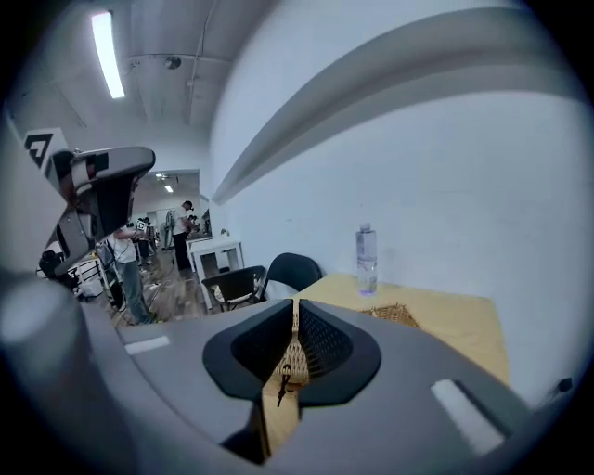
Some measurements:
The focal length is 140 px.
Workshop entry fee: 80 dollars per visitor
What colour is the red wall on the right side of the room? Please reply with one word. White
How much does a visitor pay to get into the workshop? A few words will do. 80 dollars
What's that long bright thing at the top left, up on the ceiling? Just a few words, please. A ceiling light
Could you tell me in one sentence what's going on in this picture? A robot gripper with dark jaws points toward a table in a white-walled room, with chairs and a few people working in the background.
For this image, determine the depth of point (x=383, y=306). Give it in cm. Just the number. 22.8
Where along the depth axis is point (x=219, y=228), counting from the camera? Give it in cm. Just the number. 239.2
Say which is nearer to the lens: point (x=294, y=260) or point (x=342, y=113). point (x=342, y=113)
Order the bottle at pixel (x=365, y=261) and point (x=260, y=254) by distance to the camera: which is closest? bottle at pixel (x=365, y=261)
